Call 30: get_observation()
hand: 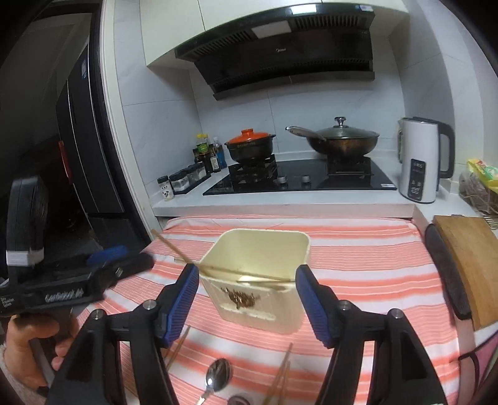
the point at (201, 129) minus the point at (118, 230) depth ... 17.1 cm.
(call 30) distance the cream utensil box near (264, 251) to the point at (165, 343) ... 30.4 cm.
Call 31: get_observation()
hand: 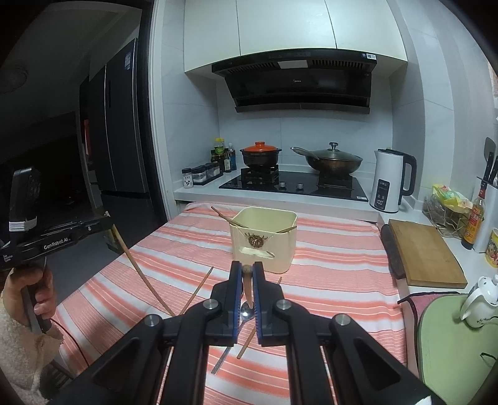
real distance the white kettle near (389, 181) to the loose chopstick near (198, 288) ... 76.0 cm.
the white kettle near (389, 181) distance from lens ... 58.1 cm.
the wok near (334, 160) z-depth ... 80.4 cm.
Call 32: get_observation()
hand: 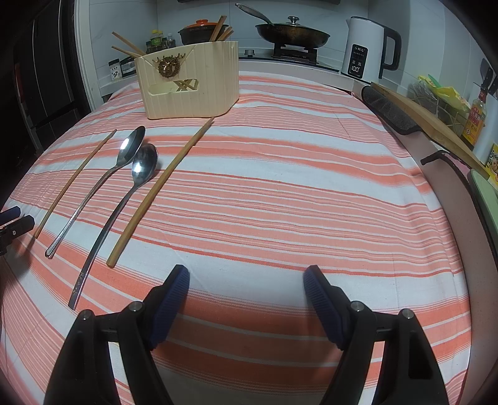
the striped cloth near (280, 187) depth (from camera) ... 17.1 cm.
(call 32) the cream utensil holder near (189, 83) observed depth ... 23.0 cm.
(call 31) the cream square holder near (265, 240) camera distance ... 45.9 cm.
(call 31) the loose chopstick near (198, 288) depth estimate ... 45.6 cm.
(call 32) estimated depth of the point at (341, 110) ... 30.6 cm.
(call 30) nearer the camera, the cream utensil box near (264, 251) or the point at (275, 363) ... The point at (275, 363).
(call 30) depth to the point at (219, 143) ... 117.8 cm.
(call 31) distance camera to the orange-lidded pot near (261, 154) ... 101.3 cm.
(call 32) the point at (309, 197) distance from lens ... 16.2 cm.
